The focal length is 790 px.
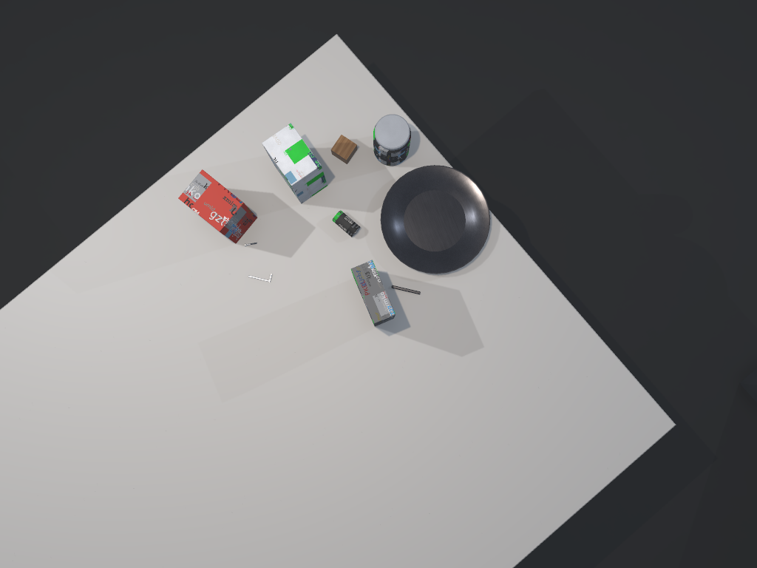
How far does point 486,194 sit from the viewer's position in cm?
230.8

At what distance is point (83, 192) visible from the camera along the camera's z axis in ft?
7.579

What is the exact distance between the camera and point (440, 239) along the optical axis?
152.2 centimetres

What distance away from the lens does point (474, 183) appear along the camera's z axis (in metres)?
1.512

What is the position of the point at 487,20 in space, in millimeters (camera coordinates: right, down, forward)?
(324, -784, 2352)

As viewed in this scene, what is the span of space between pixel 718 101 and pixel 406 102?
0.920m

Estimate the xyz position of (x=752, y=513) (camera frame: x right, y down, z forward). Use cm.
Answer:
(105.5, 64.8, 223.2)

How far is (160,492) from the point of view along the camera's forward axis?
1487 millimetres

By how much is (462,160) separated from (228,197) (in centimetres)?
109.1

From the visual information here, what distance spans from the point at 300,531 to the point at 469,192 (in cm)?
71.6

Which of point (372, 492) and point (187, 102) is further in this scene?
point (187, 102)

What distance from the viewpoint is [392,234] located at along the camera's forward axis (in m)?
1.512

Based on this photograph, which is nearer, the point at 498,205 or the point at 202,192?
the point at 202,192

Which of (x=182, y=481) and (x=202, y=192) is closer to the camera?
(x=202, y=192)

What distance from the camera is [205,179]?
4.517 feet

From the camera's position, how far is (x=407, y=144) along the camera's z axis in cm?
143.2

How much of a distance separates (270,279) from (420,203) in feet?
1.058
